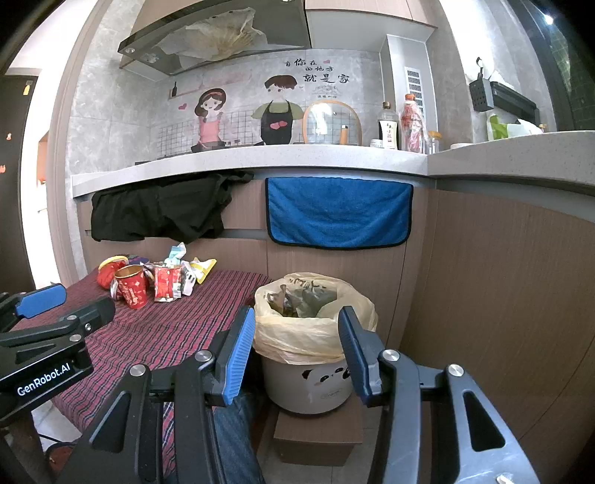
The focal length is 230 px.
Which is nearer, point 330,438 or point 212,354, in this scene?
point 212,354

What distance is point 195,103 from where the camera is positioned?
3.339 ft

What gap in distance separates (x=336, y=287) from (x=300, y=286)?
0.091 meters

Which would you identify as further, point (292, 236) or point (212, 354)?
point (292, 236)

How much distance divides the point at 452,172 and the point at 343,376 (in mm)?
473

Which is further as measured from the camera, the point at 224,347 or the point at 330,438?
the point at 330,438

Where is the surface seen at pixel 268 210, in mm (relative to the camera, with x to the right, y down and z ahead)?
(-67, -104, 555)

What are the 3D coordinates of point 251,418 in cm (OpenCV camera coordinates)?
(-9.1, 33.8, 37.1)

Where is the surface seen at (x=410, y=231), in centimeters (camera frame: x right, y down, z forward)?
(29.2, -5.4, 53.1)

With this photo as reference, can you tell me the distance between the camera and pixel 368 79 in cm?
87.4

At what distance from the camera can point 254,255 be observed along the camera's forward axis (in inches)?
24.01

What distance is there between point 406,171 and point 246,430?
0.638m

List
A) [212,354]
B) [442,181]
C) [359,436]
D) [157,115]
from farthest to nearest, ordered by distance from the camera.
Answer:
[157,115]
[442,181]
[359,436]
[212,354]

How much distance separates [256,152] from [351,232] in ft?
0.993

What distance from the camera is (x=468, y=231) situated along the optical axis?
330 mm

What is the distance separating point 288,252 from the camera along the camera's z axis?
593 mm

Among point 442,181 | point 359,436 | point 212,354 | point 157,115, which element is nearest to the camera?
point 212,354

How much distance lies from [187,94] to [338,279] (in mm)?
1328

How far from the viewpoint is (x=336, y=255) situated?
0.578 meters

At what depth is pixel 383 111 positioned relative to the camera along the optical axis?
722mm

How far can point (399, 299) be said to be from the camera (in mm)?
591

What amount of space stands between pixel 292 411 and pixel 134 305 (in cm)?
44.0

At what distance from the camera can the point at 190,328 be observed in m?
0.370
